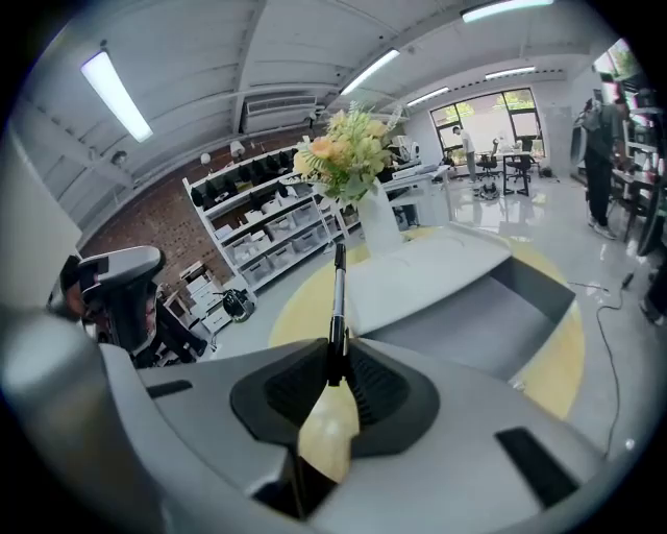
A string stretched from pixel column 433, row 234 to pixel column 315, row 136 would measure 3832 mm.
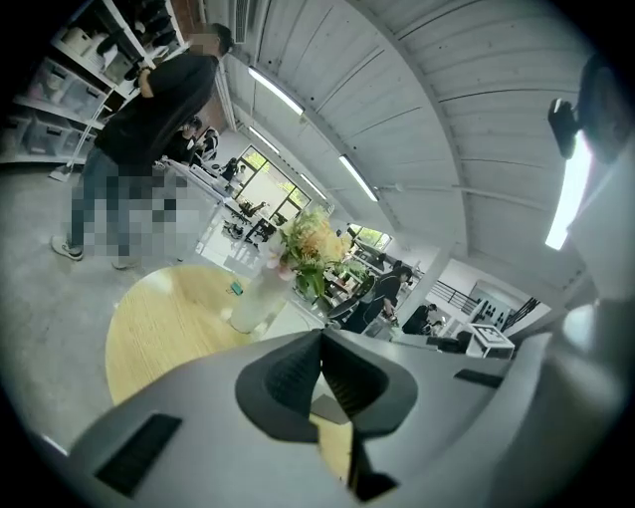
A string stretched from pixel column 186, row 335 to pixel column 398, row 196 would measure 3562 mm.
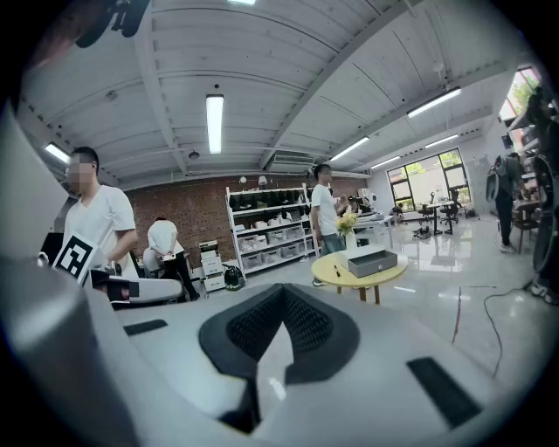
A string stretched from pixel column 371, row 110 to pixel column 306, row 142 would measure 1676 mm.
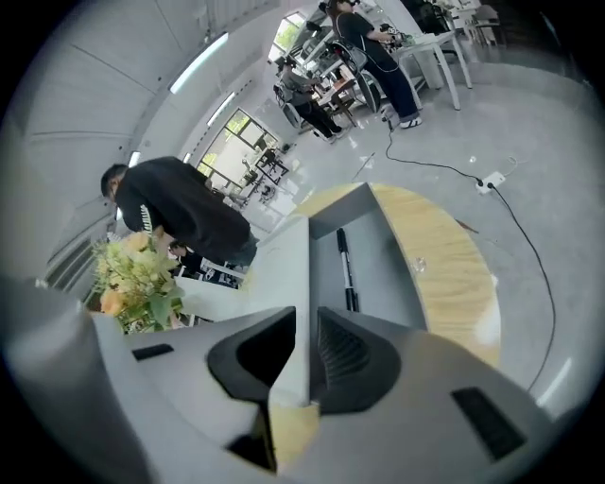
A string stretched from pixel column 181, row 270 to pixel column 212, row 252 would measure 2707 mm.
